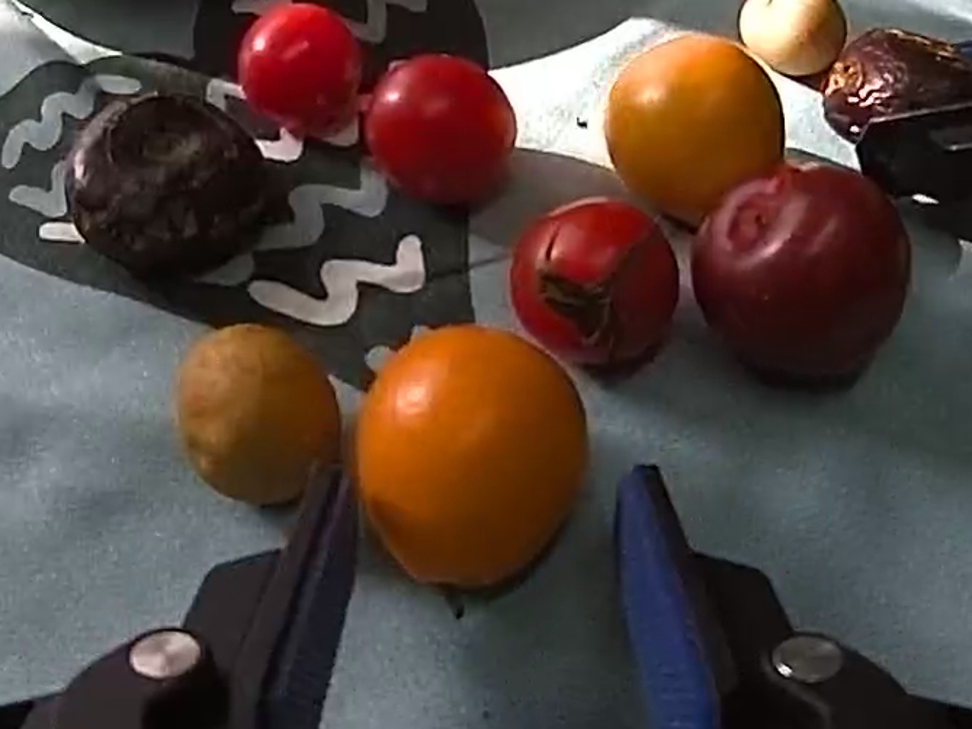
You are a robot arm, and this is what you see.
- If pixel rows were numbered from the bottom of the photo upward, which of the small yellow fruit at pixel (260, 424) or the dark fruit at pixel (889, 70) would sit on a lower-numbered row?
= the small yellow fruit
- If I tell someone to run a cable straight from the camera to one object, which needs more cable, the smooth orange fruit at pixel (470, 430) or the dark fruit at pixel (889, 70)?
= the dark fruit
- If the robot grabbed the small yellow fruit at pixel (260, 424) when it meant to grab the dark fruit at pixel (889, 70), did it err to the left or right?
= left
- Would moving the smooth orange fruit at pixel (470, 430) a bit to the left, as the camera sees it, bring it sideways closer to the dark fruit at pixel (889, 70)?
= no
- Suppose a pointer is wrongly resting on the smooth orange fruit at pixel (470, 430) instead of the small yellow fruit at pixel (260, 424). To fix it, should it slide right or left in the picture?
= left
